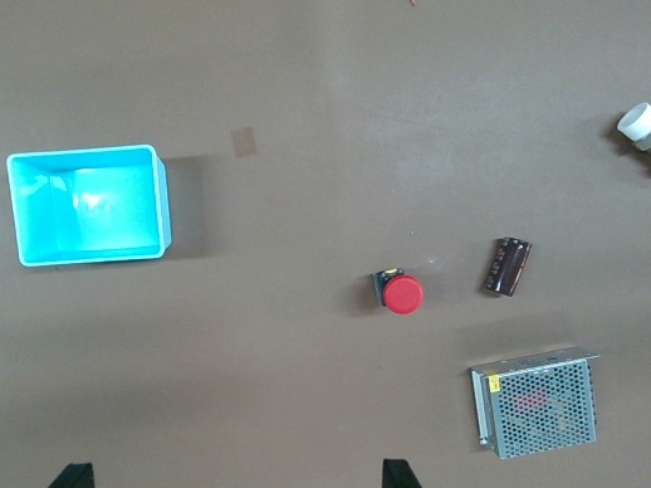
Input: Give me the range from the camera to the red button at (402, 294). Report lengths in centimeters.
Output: roughly 47.6 cm
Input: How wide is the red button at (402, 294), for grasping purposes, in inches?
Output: roughly 1.5 in
